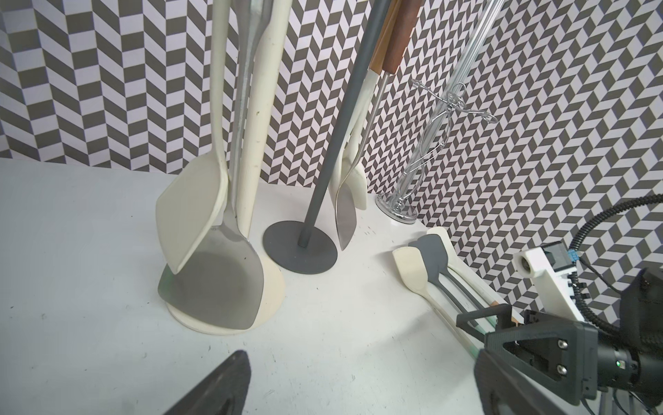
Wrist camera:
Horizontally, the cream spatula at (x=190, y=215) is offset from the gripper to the left.
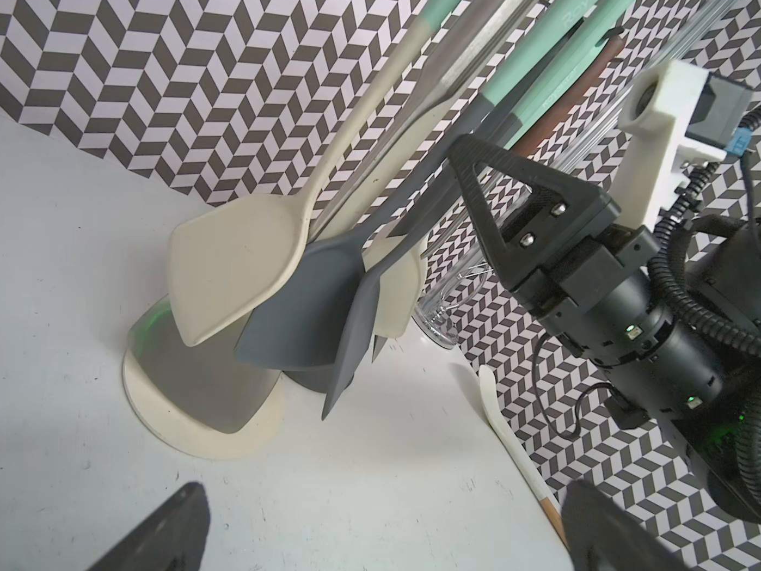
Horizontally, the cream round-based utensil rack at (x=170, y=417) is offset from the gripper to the left.
